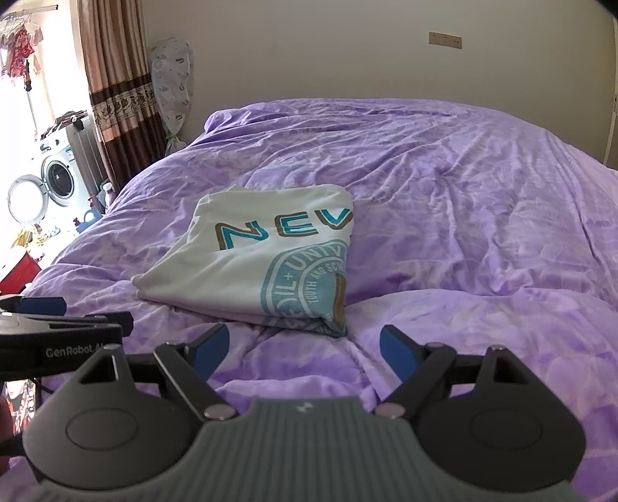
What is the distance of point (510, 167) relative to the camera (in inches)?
22.51

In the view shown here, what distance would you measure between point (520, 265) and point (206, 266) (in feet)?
1.34

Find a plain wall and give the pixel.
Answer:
(348, 58)

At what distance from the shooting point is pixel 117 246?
380 mm

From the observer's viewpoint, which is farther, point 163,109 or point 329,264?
point 163,109

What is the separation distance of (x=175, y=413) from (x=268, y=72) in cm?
212.4

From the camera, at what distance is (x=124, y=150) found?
1375mm

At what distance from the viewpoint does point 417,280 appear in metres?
0.34

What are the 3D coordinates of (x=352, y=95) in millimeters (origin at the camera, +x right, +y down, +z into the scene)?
(302, -1121, 1723)

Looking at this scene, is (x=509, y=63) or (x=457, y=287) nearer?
(x=457, y=287)

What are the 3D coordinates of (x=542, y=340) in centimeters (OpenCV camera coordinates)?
(18.3, 6.3, 16.2)

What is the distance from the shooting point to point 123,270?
0.35 meters

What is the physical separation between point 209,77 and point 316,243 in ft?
6.65

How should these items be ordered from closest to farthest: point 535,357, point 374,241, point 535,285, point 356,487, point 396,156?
1. point 356,487
2. point 535,357
3. point 535,285
4. point 374,241
5. point 396,156

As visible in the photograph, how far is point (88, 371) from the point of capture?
2.47 inches

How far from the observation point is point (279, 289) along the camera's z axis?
0.29 metres

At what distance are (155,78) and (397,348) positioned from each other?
2189 millimetres

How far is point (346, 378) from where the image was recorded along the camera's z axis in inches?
8.47
